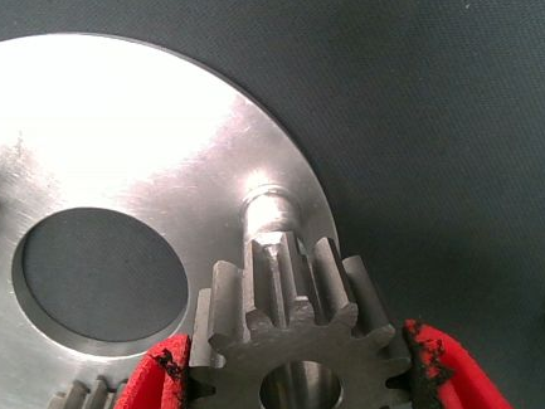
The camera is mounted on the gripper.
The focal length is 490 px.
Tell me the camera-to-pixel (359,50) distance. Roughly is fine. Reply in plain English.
I'd say 12 cm.
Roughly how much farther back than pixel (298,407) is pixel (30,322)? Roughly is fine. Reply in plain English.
5 cm, approximately.
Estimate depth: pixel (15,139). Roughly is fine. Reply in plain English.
It's 12 cm away.
